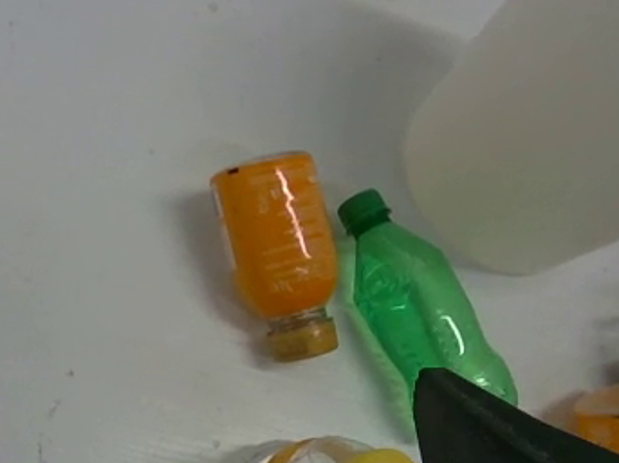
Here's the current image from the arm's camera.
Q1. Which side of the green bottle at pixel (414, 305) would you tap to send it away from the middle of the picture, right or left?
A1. Left.

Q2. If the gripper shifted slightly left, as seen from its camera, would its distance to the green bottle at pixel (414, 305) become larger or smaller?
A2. Larger.

